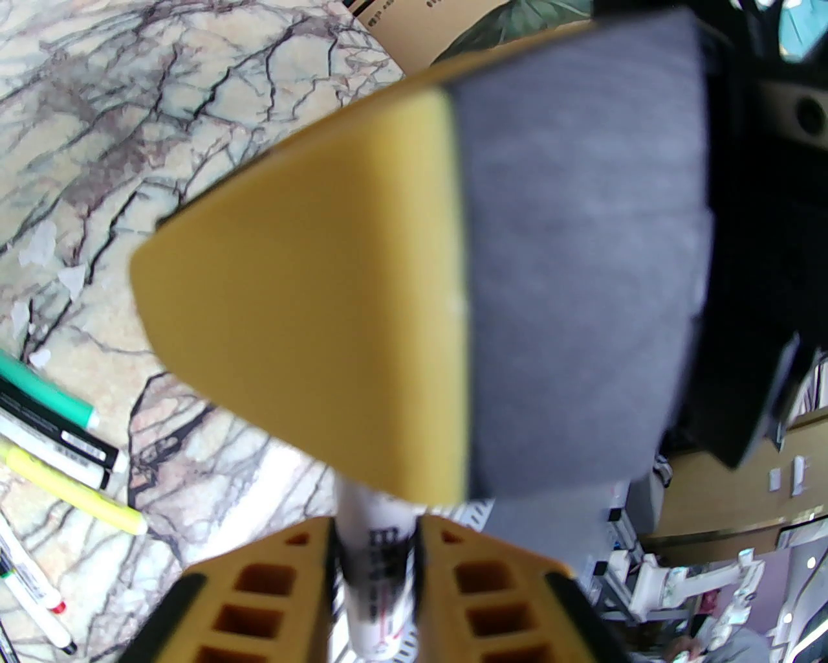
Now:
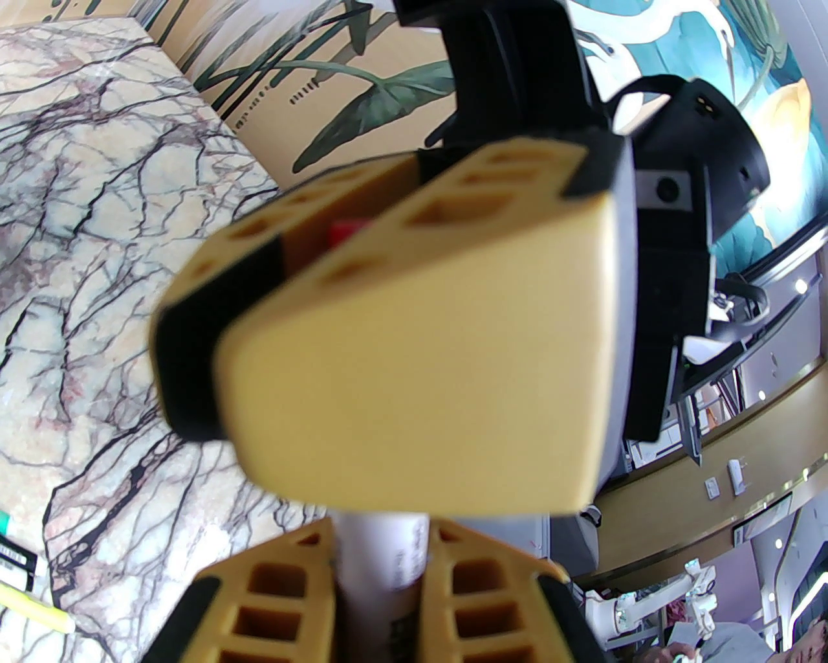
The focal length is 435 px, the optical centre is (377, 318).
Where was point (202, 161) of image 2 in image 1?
[334, 53]
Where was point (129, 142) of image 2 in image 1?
[256, 31]
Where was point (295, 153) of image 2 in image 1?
[432, 55]
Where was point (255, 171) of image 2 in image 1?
[390, 68]
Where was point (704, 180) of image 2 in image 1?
moved
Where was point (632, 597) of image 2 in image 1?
[684, 573]
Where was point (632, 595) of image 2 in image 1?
[684, 571]
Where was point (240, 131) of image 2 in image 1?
[373, 29]
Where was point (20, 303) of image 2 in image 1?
[129, 184]
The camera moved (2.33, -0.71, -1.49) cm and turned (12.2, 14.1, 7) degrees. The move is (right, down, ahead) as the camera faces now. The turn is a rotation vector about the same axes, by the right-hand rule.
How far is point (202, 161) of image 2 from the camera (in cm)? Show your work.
Same point in image 1: (334, 53)
Lens distortion: too large to triangulate
Estimated depth ≈ 49.0 cm
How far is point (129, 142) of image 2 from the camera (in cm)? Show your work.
Same point in image 1: (256, 31)
Lens distortion: too large to triangulate
Estimated depth ≈ 39.7 cm
